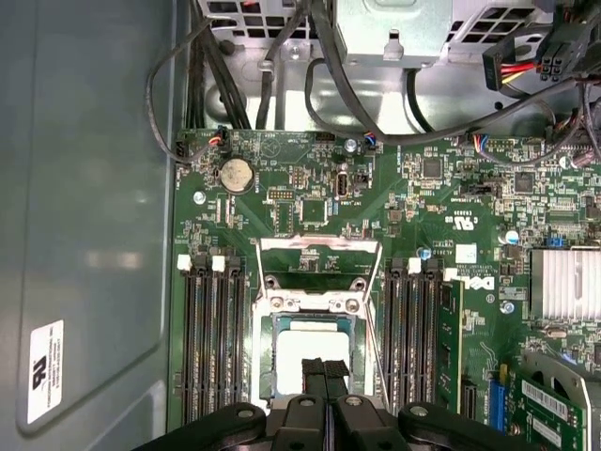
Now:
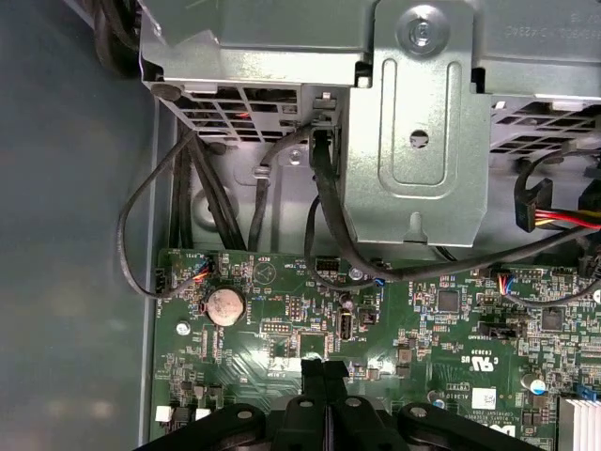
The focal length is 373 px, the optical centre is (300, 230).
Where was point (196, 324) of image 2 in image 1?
[211, 194]
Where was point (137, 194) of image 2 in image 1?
[162, 62]
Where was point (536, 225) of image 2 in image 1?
[503, 83]
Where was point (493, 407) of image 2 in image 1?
[474, 261]
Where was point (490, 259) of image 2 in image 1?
[467, 126]
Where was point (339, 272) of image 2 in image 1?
[336, 145]
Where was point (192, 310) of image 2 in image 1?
[207, 182]
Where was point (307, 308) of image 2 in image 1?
[308, 177]
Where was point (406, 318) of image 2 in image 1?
[395, 184]
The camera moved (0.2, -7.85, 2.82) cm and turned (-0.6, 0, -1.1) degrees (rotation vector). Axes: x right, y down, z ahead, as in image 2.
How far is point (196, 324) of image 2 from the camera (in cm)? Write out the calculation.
Match in image 1: (211, 194)
Lens distortion: small
Without the rotation = (211, 194) rotated by (0.6, 0, 1.1) degrees = (212, 188)
Disparity in y = 188 - 324 = -136 px
Pixels from centre = 188 - 230 = -42 px
Depth = (focal length · move down - pixels from centre · move ahead) / disparity = (373 · (-7.85) - (-42) · 2.82) / (-136) = (-2928.05 - (-118.44)) / (-136) = -2809.61 / (-136) = 20.7 cm
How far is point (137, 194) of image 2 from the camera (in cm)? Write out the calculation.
Match in image 1: (162, 62)
Lens distortion: small
Without the rotation = (162, 62) rotated by (0.6, 0, 1.1) degrees = (165, 55)
Disparity in y = 55 - 194 = -139 px
Pixels from centre = 55 - 230 = -175 px
Depth = (focal length · move down - pixels from centre · move ahead) / disparity = (373 · (-7.85) - (-175) · 2.82) / (-139) = (-2928.05 - (-493.5)) / (-139) = -2434.55 / (-139) = 17.5 cm
